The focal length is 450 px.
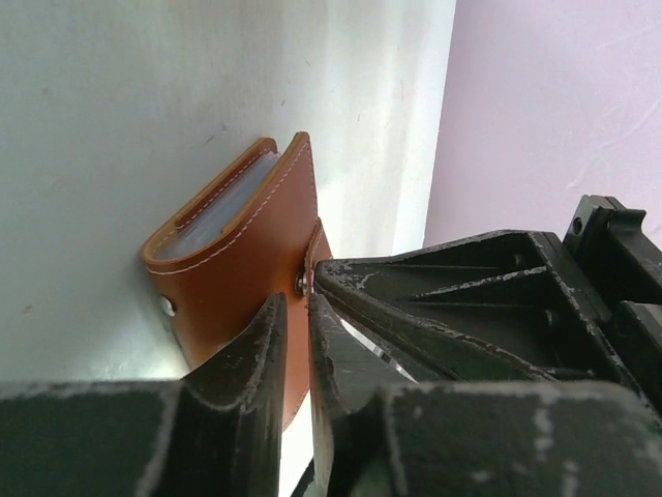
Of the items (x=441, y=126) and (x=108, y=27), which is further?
(x=441, y=126)

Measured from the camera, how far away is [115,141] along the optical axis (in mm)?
101

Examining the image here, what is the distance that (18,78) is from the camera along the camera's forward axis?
78 mm

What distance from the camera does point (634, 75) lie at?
512 mm

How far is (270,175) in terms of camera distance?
13.3cm

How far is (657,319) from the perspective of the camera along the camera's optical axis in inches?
4.53

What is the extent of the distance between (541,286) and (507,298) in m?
0.012

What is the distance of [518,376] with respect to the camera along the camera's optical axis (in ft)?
0.379

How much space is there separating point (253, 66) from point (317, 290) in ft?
0.271

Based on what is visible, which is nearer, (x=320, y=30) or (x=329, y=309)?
(x=329, y=309)

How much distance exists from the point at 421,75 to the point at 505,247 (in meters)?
0.277

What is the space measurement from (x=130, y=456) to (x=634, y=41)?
0.630 metres

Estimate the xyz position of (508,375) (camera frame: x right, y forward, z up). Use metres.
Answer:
(0.046, 0.118, -0.033)

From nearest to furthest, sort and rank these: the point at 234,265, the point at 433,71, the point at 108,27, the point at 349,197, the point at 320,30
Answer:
the point at 108,27
the point at 234,265
the point at 320,30
the point at 349,197
the point at 433,71

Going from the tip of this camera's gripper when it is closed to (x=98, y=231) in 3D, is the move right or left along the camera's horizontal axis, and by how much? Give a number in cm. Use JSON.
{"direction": "left", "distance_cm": 4.3}

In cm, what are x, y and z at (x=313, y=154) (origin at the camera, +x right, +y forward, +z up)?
(-0.8, 21.1, 4.4)

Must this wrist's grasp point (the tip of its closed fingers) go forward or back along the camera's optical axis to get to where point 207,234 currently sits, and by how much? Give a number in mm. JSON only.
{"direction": "back", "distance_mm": 22}

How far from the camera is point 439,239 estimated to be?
2.173 ft

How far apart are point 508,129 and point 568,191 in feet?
0.352

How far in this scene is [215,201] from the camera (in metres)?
0.136

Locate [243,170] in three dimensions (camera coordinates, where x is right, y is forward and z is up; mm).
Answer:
(-30, 148, 26)

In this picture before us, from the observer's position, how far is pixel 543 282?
14.8 cm

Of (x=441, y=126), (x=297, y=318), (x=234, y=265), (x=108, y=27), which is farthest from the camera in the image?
(x=441, y=126)

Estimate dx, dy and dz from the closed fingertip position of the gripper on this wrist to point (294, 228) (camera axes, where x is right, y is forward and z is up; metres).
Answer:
(-0.001, 0.001, 0.025)

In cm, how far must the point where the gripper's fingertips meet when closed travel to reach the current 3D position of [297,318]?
1.4

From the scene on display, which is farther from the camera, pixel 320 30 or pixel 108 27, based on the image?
pixel 320 30

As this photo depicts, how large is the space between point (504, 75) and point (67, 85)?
1.863 ft
